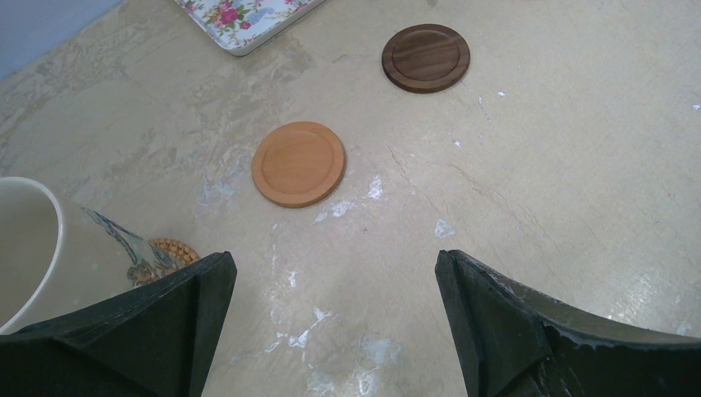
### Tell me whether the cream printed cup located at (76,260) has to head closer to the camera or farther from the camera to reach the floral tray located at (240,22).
farther

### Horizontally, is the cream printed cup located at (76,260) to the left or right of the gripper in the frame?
left

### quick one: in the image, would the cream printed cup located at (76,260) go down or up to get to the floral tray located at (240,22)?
up

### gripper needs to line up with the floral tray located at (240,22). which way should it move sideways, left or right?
left

